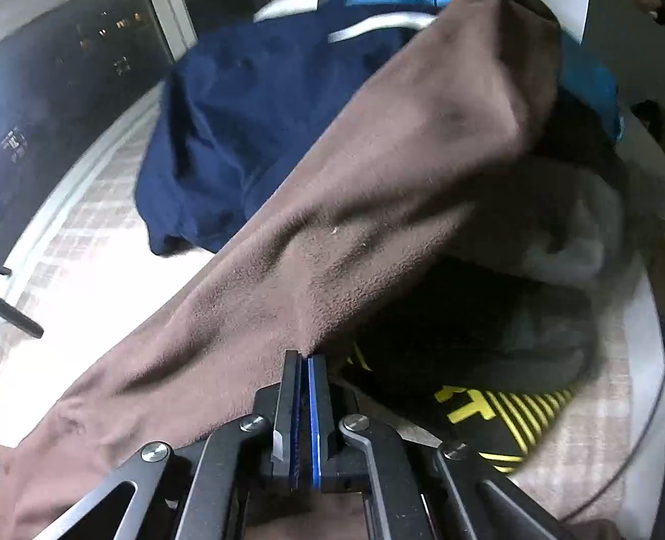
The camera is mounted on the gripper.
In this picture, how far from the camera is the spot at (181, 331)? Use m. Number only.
0.130

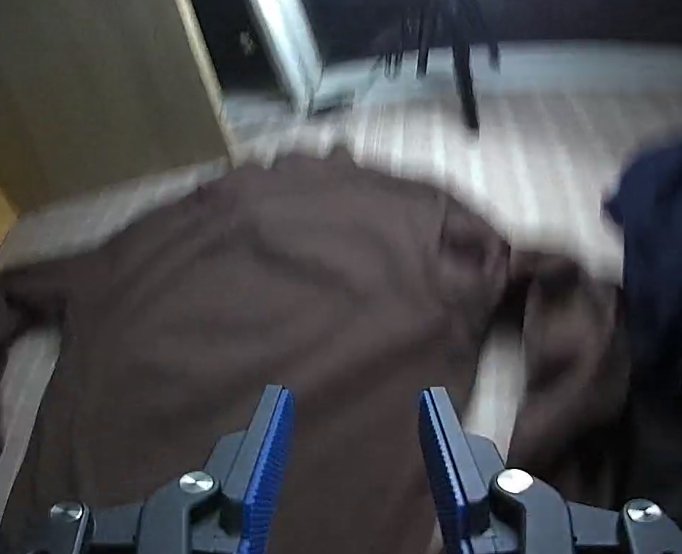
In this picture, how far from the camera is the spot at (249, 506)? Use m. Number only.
0.072

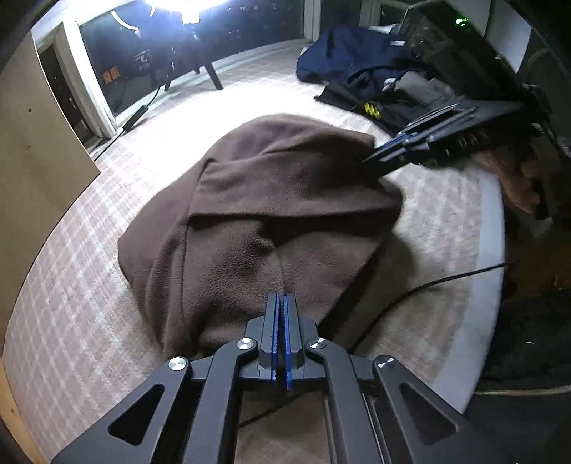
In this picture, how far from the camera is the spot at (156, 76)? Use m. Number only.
0.362

